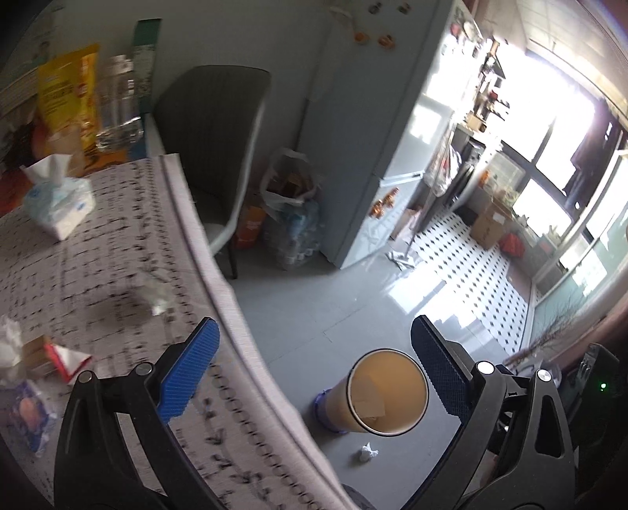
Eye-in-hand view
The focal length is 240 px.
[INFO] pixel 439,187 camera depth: 1.382 m
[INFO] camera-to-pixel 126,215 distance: 0.269 m
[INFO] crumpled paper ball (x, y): 367,452
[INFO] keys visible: 0
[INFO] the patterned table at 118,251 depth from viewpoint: 0.228 m
